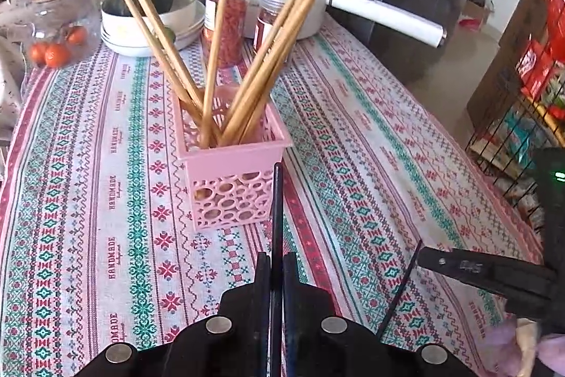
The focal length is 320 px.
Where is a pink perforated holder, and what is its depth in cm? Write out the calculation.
Pixel: (231, 181)
Edge pixels: (181, 161), (283, 151)
Apparent size = √((283 − 181)² + (161 − 151)²) = 102 px
Real size ≈ 7.0 cm
Distance from the camera = focal length × real size ÷ apparent size = 320 × 7.0 ÷ 102 = 22.0 cm
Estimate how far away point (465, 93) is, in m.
1.23
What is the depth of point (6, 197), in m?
0.25
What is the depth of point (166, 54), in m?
0.22
